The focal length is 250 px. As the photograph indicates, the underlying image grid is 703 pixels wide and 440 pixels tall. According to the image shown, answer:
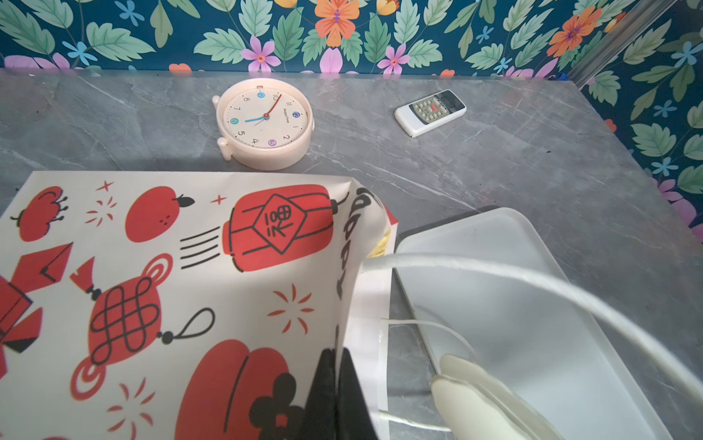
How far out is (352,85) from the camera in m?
0.427

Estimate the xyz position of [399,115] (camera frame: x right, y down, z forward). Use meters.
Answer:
(0.100, -0.163, 0.399)

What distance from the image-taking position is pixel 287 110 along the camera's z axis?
34.1 cm

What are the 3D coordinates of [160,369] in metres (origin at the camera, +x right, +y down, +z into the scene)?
(-0.118, 0.092, 0.164)

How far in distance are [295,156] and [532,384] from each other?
36.9 cm

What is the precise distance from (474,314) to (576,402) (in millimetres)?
129

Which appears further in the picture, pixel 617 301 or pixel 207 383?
pixel 617 301

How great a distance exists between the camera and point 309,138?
13.12 inches

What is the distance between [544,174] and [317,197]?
423 mm

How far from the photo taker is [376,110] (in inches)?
16.25

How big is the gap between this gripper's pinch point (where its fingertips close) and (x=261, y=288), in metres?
0.105

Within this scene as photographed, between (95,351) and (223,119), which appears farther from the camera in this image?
(223,119)

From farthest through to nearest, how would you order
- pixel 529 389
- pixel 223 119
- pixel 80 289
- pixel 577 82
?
pixel 577 82
pixel 223 119
pixel 529 389
pixel 80 289

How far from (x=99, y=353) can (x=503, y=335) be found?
1.230ft

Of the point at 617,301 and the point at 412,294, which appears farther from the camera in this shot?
the point at 617,301

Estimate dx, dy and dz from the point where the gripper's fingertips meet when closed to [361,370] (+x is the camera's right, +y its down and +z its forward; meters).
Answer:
(0.023, 0.075, 0.129)

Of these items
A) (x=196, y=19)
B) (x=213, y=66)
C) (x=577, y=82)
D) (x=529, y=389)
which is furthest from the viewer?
(x=577, y=82)

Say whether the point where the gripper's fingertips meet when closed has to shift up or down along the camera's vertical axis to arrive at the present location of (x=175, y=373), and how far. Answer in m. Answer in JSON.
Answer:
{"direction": "down", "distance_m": 0.042}

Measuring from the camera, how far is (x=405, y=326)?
0.271 metres

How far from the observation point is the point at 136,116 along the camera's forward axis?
0.334m

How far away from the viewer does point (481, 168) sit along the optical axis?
0.394 meters

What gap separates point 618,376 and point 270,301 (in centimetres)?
40.3

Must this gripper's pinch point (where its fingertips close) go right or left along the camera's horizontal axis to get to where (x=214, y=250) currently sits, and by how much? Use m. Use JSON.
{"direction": "left", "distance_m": 0.099}

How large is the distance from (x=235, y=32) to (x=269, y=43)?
50mm

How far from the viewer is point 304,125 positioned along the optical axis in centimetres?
33.5

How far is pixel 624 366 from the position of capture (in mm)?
282

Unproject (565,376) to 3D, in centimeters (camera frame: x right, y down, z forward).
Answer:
(25.4, 15.9, 27.3)
